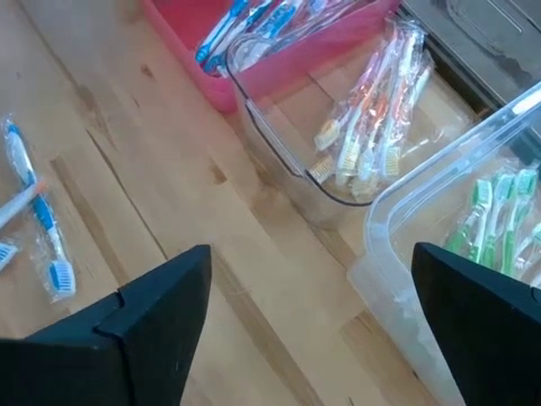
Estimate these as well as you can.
Operator: How far is the pink tray at column 182, row 18 from me, looking through this camera? Report lengths in centimetres.
Robot: 42.0 cm
Operator: Looking through the wrist camera, do I go up or down to face the pink tray at column 182, row 18 head-on?
Robot: Up
Operator: Is the pink tray at column 182, row 18 to the gripper's left or to its right?
Robot: Left
